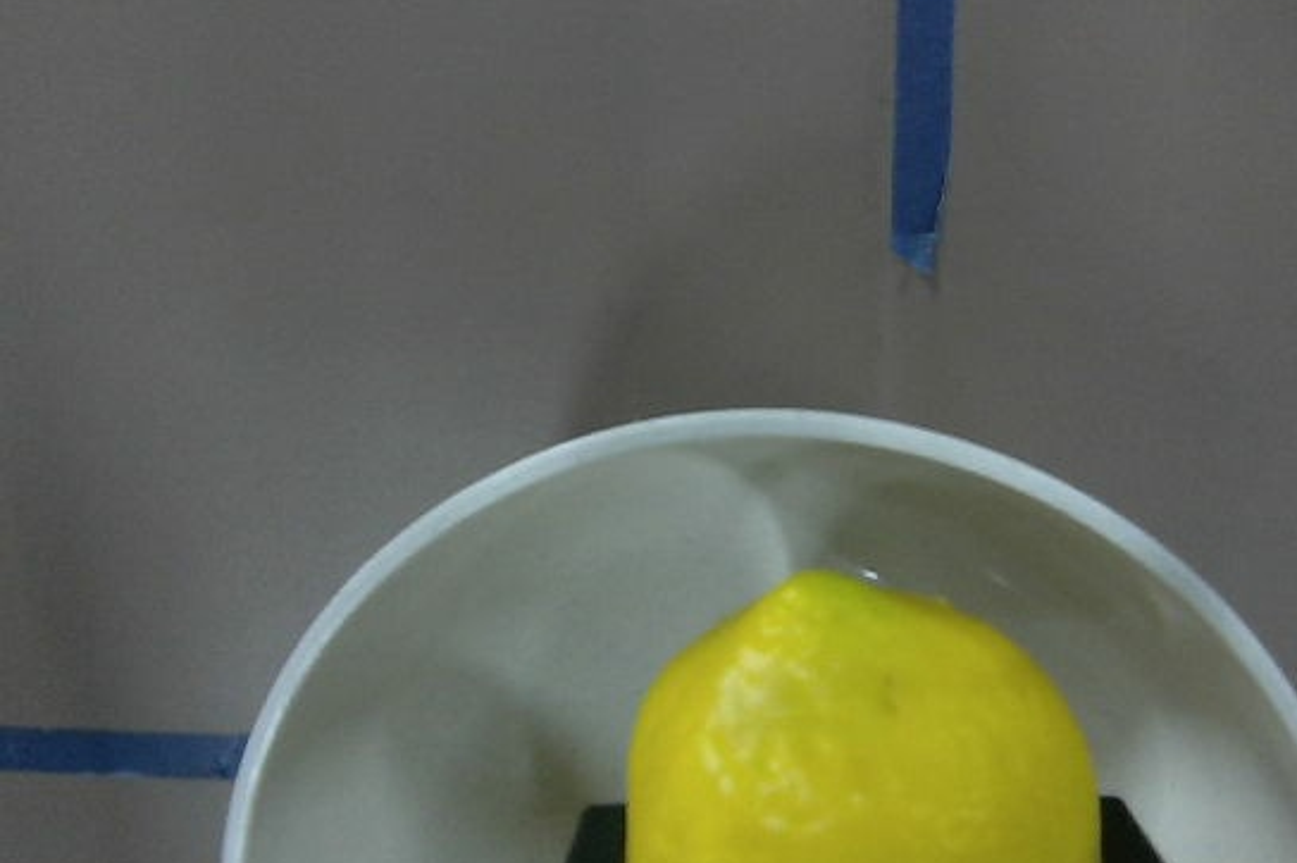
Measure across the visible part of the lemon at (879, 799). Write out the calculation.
True span ≈ 5.6 cm
Edge pixels: (628, 799), (1097, 799)
Span in pixels = 1097 - 628 = 469 px
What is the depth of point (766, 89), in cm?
19.4
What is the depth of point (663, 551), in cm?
19.4
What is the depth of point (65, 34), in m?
0.202
